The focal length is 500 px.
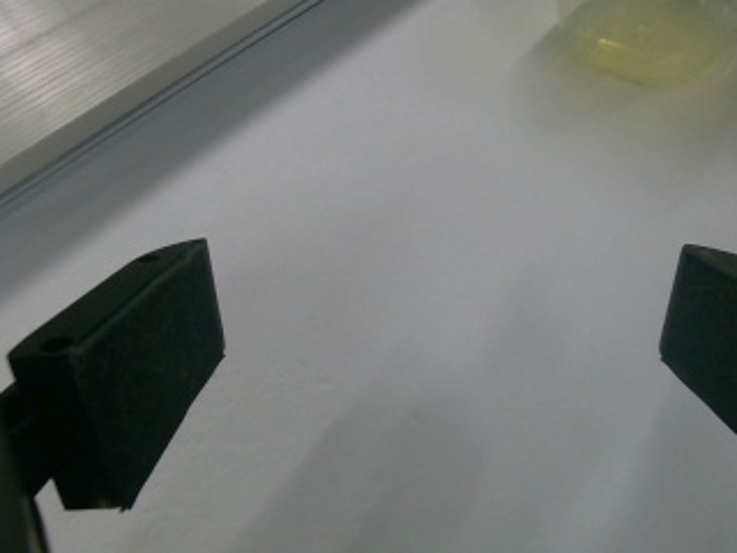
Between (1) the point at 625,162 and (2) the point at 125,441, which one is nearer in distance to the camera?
(2) the point at 125,441

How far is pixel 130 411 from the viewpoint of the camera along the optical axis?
0.244ft

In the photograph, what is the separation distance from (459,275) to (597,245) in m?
0.05

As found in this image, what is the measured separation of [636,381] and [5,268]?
0.692 feet

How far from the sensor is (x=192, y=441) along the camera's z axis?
0.14 meters

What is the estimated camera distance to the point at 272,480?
0.13 meters

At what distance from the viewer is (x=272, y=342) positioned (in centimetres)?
15.6

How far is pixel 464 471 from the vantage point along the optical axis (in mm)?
129

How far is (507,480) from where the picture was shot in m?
0.13

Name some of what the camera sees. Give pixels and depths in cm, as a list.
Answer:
- tub (639, 40): 22.0 cm

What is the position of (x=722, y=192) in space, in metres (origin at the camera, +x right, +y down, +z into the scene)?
(0.129, -0.031, 0.172)

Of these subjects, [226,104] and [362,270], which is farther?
[226,104]

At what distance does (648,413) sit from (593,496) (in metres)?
0.03

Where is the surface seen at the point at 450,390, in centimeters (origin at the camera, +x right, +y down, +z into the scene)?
(2.4, 3.3, 14.2)

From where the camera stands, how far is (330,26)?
24.7 cm

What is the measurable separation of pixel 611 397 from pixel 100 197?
0.19 meters

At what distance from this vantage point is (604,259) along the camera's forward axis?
161 mm

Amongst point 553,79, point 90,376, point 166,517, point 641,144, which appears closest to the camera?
point 90,376
